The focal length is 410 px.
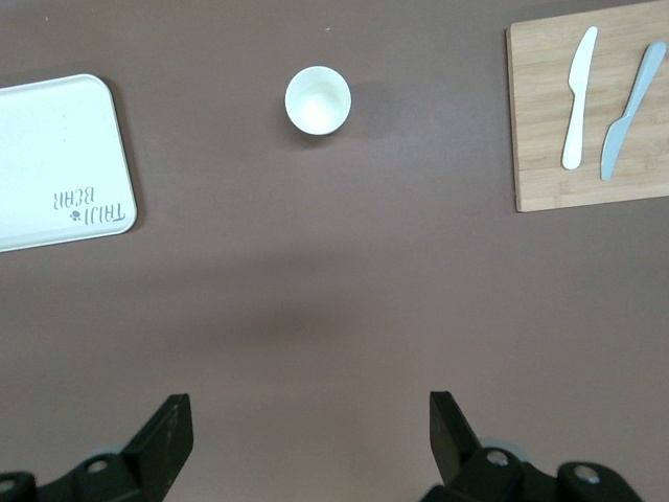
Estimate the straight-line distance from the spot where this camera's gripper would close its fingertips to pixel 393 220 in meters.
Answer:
0.422

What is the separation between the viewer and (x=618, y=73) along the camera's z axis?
0.504m

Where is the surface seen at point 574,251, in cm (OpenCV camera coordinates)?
(32.8, -0.2, 55.4)

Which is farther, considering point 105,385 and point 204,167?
point 105,385

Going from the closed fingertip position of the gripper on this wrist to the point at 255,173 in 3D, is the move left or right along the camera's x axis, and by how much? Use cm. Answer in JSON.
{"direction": "left", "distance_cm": 10.3}

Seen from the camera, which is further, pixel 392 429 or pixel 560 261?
pixel 392 429

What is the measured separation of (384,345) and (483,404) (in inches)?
6.78

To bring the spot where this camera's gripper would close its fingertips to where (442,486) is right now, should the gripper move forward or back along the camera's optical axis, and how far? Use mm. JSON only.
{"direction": "back", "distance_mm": 77}

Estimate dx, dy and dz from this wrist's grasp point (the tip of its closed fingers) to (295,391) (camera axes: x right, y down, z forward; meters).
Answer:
(-0.052, 0.150, 0.444)

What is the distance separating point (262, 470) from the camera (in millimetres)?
632

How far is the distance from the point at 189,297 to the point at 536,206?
504 mm

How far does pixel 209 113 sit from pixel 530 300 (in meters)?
0.518

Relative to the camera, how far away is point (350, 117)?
0.546 m

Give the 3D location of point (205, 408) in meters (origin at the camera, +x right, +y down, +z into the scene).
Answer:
(-0.203, 0.240, 0.621)

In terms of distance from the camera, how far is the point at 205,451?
632 mm

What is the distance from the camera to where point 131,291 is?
0.599 meters

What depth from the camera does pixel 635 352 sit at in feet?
1.871

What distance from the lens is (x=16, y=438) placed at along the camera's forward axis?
647 millimetres

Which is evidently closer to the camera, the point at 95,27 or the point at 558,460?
the point at 95,27

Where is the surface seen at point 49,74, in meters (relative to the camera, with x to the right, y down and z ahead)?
(-0.400, -0.248, 0.558)

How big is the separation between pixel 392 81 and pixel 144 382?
1.878ft

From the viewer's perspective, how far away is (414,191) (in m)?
0.555

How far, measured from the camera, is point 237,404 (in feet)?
2.024

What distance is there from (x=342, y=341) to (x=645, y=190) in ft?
1.490

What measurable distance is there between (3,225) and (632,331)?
0.924 m
